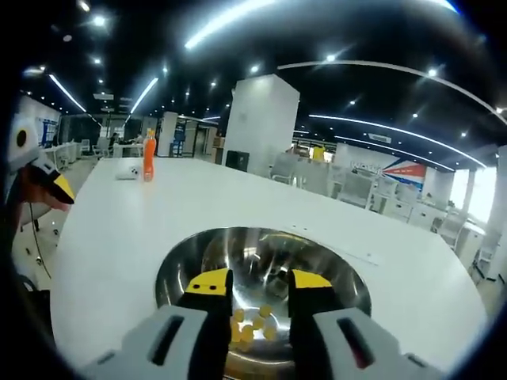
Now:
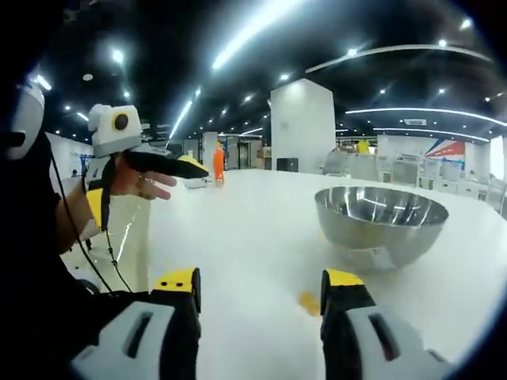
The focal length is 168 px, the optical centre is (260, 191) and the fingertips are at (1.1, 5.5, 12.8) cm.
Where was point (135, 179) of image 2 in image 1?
[40, 190]
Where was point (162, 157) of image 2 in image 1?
[47, 176]
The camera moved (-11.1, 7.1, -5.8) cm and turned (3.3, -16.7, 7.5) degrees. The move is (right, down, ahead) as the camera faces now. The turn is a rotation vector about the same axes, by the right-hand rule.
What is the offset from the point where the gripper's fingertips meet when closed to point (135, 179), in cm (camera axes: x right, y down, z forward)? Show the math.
In image 1: (40, 190)
Lens distortion: too large to triangulate
Depth ≈ 21.8 cm
Right of the camera ≈ -20.5 cm
Down from the camera ≈ -1.9 cm
Offset = (right, down, depth) − fingertips = (-20.5, -1.9, 21.8) − (1.1, 5.5, 12.8) = (-21.6, -7.4, 9.0) cm
Between the fingers? no
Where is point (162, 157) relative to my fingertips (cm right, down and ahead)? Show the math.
In image 1: (47, 176)
Lens distortion: too large to triangulate
Depth ≈ 20.1 cm
Right of the camera ≈ -13.7 cm
Down from the camera ≈ -4.7 cm
Offset = (right, down, depth) − fingertips = (-13.7, -4.7, 20.1) − (1.1, 5.5, 12.8) = (-14.8, -10.2, 7.3) cm
Between the fingers? no
